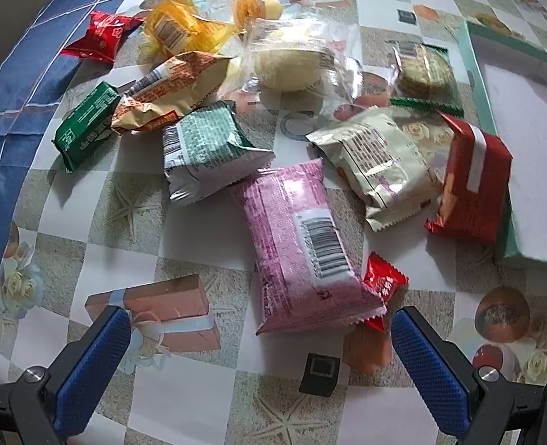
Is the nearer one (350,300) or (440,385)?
(440,385)

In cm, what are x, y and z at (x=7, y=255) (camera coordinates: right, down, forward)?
(-25.0, 3.2, 20.8)

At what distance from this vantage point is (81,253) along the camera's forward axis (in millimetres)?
200

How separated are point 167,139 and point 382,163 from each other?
140mm

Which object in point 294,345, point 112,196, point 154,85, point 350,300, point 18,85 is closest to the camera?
point 350,300

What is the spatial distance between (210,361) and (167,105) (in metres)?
0.172

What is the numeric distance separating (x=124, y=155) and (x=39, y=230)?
0.104 metres

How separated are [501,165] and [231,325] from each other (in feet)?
0.624

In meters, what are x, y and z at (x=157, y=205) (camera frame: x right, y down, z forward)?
(-0.081, -0.012, 0.206)

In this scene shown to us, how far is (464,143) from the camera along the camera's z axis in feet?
0.493

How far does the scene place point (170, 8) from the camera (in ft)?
0.724

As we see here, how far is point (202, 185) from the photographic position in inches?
7.16

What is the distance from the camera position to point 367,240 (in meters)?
0.185

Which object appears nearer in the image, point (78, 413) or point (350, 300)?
point (78, 413)

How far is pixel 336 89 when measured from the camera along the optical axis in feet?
0.737

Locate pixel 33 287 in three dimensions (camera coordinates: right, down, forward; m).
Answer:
(-0.200, 0.055, 0.195)

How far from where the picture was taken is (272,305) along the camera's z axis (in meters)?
0.143

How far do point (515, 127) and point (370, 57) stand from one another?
0.144 metres

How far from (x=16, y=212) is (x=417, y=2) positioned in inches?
19.05

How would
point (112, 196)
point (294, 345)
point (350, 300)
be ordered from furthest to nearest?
point (112, 196), point (294, 345), point (350, 300)

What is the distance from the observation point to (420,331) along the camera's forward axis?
91 millimetres

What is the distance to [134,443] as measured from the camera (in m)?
0.150
